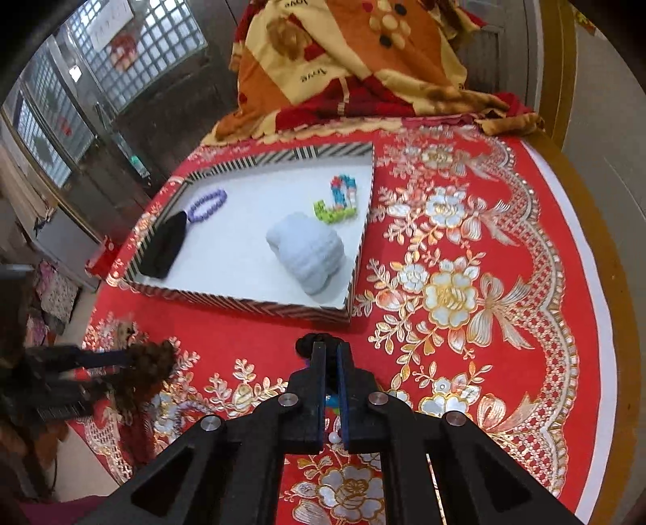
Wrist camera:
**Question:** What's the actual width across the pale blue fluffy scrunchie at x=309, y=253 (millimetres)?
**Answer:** 51 millimetres

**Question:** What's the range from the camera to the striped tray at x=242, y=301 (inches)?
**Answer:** 8.0 inches

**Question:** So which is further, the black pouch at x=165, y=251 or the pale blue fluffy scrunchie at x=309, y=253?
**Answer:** the black pouch

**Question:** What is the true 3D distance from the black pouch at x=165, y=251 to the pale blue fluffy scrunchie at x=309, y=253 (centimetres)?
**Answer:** 23.1 centimetres

